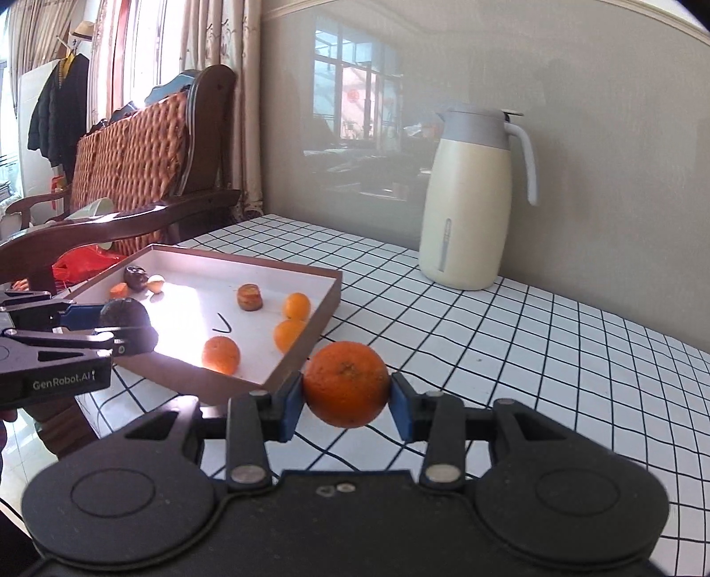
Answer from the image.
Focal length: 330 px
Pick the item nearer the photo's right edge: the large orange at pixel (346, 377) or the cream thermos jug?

the cream thermos jug

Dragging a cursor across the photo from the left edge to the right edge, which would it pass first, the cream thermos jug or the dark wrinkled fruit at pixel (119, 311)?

the dark wrinkled fruit

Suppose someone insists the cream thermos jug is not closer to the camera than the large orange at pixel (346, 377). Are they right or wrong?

right

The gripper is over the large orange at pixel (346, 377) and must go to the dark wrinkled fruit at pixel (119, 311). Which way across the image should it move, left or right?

left

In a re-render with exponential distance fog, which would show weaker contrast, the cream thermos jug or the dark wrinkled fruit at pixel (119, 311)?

the cream thermos jug

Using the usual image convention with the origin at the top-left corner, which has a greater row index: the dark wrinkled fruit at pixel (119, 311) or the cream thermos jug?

the dark wrinkled fruit

